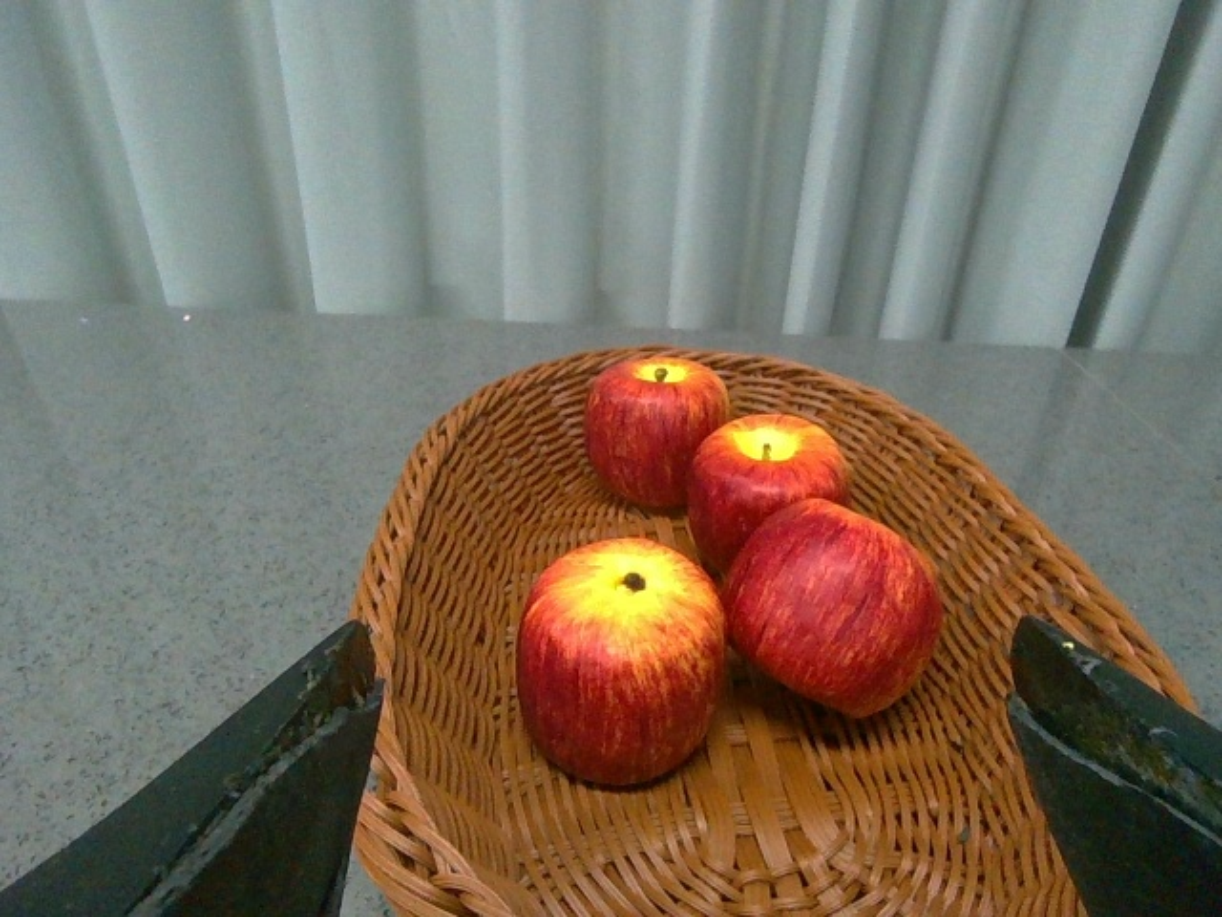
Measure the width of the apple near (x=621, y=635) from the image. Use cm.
6.4
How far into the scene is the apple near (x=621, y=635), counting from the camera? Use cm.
22.0
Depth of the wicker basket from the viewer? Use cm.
23.6
